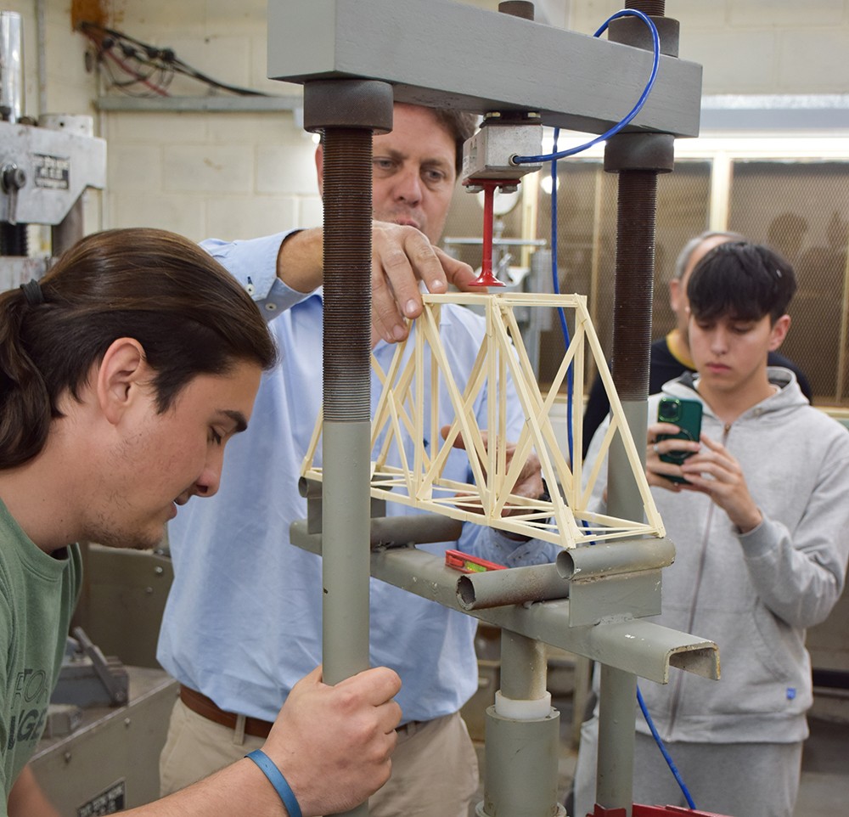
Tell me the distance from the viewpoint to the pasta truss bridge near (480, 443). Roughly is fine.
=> 202 centimetres
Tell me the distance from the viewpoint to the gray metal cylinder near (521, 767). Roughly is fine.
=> 188 centimetres
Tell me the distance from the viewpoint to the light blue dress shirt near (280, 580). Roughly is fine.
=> 255 centimetres
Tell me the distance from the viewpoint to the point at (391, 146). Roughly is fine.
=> 264 centimetres
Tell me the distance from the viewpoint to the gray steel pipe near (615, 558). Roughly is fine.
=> 179 centimetres
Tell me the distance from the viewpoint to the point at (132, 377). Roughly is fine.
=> 204 centimetres
